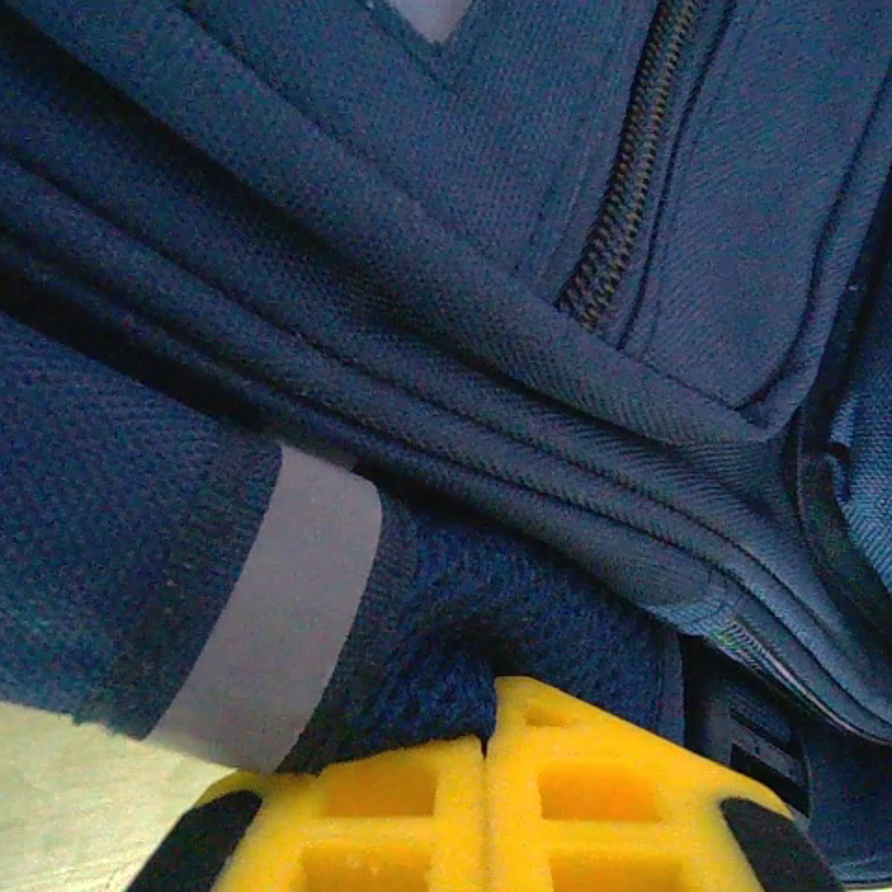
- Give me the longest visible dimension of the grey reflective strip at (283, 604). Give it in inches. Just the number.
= 1.2
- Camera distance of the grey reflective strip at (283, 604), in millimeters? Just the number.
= 71
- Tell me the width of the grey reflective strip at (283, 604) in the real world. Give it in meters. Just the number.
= 0.012
